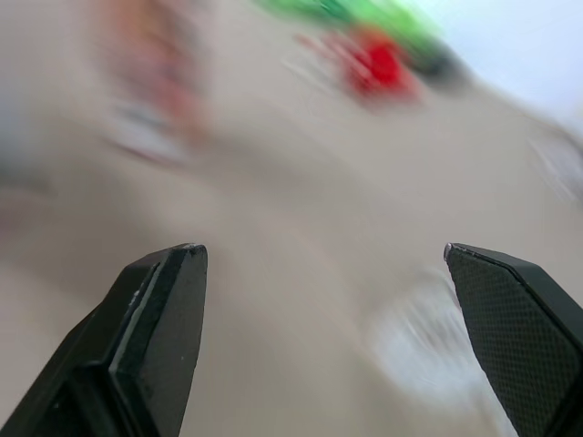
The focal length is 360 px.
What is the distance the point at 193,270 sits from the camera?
0.088 m

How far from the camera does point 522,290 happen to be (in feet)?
0.228

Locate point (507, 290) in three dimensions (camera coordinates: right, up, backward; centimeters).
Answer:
(4.6, -1.5, -7.4)

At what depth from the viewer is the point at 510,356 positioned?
73 mm

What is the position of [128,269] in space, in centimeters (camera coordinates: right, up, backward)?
(-3.3, -1.0, -7.3)

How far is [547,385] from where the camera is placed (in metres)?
0.062

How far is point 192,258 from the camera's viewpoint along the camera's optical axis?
0.088 meters

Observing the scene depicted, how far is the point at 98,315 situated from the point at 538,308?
7.9 cm

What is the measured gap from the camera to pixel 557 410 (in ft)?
0.200

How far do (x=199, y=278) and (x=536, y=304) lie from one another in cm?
7.5

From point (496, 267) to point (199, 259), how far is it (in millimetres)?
71

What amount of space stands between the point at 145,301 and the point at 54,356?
16mm

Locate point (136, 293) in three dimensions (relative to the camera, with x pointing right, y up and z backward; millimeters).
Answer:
(-28, -14, -66)

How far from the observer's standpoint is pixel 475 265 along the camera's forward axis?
0.287ft

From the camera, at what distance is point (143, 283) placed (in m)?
0.068

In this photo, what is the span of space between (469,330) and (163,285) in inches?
3.00

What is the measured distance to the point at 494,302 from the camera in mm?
80
